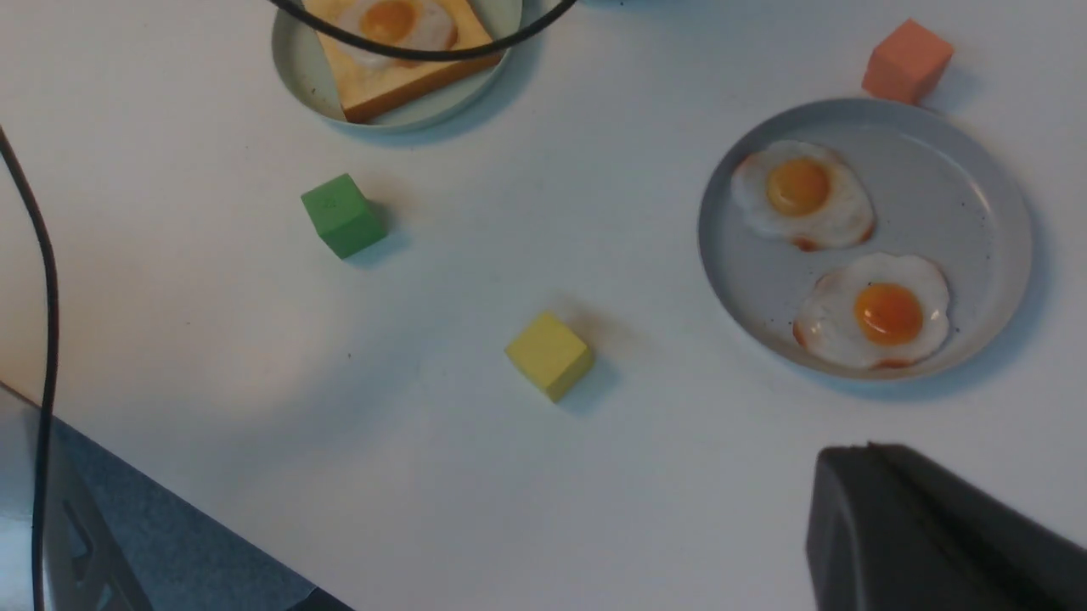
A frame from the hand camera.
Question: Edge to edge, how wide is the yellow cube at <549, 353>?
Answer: Roughly 4.3 cm.

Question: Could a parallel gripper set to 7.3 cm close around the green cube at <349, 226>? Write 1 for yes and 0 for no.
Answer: 1

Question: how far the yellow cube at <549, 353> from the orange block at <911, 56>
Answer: Roughly 28.6 cm.

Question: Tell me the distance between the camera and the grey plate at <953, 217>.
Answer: Roughly 46.3 cm.

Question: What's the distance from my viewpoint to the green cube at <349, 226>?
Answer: Roughly 49.0 cm.

